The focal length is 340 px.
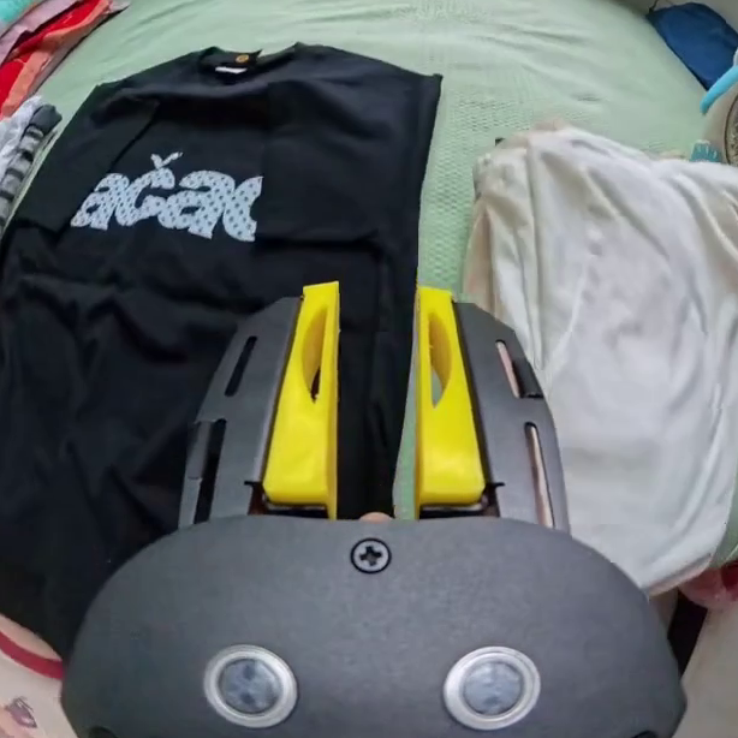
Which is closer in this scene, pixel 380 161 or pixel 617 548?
pixel 617 548

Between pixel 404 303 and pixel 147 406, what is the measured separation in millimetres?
227

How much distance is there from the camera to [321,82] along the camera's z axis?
0.946 feet

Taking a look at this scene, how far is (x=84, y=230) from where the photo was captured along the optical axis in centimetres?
27.1

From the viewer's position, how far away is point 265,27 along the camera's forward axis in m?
0.342

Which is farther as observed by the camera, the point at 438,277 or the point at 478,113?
the point at 478,113

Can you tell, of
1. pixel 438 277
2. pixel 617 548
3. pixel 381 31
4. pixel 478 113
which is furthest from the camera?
pixel 381 31

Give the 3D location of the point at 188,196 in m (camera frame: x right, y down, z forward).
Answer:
(-0.185, -0.163, 0.277)

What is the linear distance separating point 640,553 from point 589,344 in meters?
0.133

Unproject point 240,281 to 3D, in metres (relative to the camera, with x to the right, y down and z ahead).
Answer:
(-0.108, -0.070, 0.263)

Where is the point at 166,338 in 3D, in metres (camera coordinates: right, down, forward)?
(-0.169, -0.019, 0.253)

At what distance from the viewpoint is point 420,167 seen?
0.274 metres

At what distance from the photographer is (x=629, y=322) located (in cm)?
15.9

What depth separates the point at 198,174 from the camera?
281mm

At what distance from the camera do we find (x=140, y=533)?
0.233m

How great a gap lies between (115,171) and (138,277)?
0.164m

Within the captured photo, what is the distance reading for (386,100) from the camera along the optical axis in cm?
29.7

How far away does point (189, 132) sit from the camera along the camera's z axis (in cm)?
28.9

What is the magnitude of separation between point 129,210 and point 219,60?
25.3 centimetres

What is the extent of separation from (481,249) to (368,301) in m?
0.094

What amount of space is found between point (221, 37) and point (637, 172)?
613 millimetres

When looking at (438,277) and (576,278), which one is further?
(438,277)

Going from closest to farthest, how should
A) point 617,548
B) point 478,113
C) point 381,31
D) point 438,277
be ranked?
1. point 617,548
2. point 438,277
3. point 478,113
4. point 381,31
